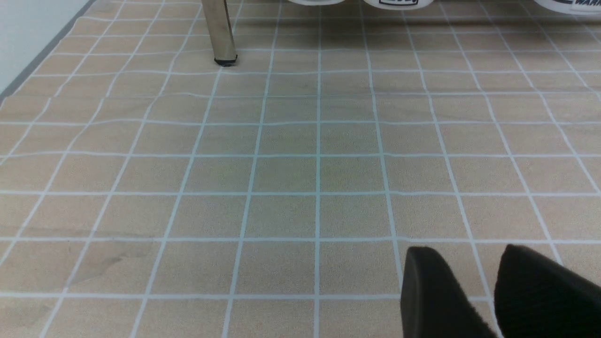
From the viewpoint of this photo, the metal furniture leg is 0.364 meters away.
